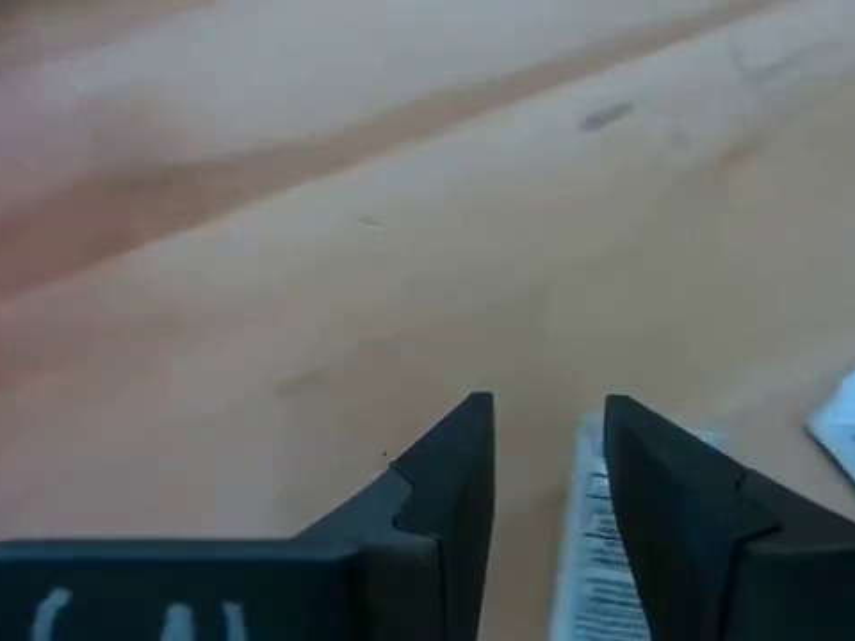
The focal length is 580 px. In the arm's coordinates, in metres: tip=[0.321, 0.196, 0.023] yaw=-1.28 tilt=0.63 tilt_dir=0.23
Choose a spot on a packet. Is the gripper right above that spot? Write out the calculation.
Packet: at (594, 533)
Spot straight below the gripper: (548, 434)
Offset right in the image ≈ 0.009 m
Offset up in the image ≈ -0.020 m
Image right, in the arm's axes = (cos(yaw), sin(yaw)) = (cos(-1.28), sin(-1.28)) = (0.287, -0.958)
Image up, in the arm's axes = (-sin(yaw), cos(yaw)) = (0.958, 0.287)
Move = offset right * image right + offset up * image up = 0.009 * (0.287, -0.958) + (-0.020) * (0.958, 0.287) = (-0.017, -0.014) m
Goal = tip + move = (0.321, 0.196) + (-0.017, -0.014) = (0.304, 0.182) m
Distance to move = sqrt((-0.017)^2 + (-0.014)^2) = 0.022 m
Lined up (within 0.02 m)? 0.022 >= 0.02, so no
